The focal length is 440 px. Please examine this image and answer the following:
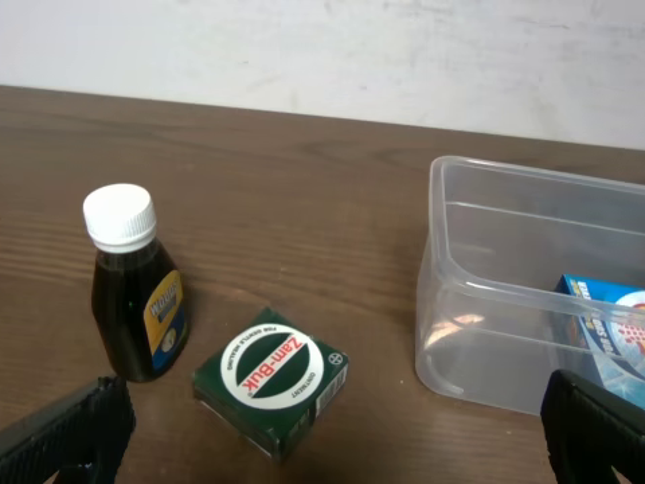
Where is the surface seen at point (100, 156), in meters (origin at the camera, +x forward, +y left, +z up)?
(0.457, 0.233, 0.089)

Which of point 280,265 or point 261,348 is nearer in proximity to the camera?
point 261,348

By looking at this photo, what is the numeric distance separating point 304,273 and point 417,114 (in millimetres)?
333

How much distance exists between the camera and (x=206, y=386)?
22.9 centimetres

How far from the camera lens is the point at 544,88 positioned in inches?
21.32

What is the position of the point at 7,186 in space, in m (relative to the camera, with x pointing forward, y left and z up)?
(0.400, 0.289, 0.051)

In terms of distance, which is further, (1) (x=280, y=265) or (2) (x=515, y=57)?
(2) (x=515, y=57)

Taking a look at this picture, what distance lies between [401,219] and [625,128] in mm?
385

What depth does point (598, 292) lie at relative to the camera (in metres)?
0.29

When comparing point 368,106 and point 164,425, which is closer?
point 164,425

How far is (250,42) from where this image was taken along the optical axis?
53.2 cm

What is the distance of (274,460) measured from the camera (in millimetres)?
221

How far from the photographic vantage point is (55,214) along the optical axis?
373 millimetres

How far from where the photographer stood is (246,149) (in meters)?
0.49

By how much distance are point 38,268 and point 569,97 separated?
23.77 inches

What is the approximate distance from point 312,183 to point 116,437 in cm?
37.4

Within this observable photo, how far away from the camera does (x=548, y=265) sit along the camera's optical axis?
0.33 metres

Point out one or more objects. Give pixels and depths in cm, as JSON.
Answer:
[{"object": "green Zam-Buk box", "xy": [273, 379], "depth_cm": 23.2}, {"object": "white cap", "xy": [120, 217], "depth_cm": 19.9}, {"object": "container", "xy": [484, 256], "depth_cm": 32.4}]
